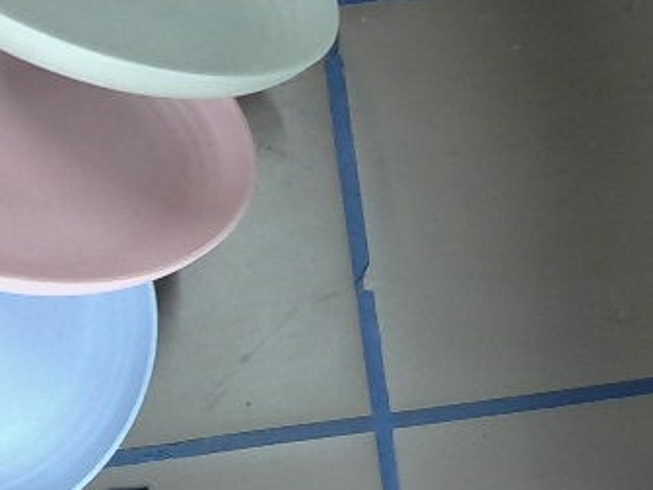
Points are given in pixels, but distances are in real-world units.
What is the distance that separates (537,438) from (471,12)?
24.5cm

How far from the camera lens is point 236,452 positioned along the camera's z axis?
52.3cm

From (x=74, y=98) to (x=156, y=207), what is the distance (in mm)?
62

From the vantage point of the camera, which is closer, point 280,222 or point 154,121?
point 154,121

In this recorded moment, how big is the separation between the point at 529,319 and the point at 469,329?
0.034m

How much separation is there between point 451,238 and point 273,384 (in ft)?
0.424

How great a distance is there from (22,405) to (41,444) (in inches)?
0.91

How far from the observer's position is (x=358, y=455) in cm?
52.4

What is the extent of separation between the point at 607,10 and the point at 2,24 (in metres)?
0.309

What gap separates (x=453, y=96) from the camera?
470mm

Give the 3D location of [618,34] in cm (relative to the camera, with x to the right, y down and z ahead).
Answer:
(15.3, -11.0, 46.3)

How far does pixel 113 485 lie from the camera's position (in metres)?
0.527

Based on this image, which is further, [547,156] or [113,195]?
[547,156]

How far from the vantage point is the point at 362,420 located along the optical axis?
519mm

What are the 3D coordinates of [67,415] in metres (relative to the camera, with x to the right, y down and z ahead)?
(-0.131, 0.086, 0.467)

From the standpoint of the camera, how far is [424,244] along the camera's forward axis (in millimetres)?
492

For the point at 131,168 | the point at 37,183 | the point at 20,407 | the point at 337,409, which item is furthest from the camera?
the point at 337,409

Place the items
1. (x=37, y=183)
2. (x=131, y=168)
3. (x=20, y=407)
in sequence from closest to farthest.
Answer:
1. (x=37, y=183)
2. (x=131, y=168)
3. (x=20, y=407)

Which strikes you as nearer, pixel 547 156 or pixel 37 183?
pixel 37 183

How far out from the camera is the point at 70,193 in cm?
36.4

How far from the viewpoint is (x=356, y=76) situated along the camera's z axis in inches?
18.37

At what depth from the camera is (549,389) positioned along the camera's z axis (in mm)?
516

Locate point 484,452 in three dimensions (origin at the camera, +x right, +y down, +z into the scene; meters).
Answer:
(0.091, 0.119, 0.525)
